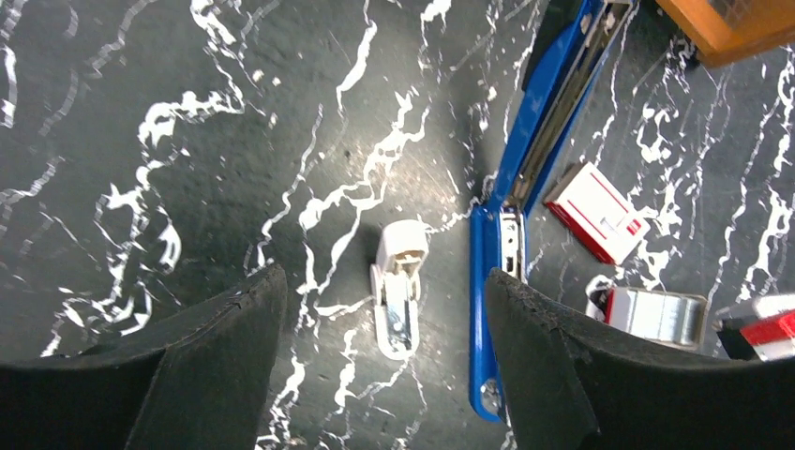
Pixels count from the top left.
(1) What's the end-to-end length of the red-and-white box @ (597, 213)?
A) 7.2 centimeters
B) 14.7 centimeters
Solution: A)
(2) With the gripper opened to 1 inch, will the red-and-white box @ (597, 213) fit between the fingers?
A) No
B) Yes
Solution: A)
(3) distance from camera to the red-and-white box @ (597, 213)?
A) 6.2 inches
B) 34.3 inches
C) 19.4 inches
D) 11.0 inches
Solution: D)
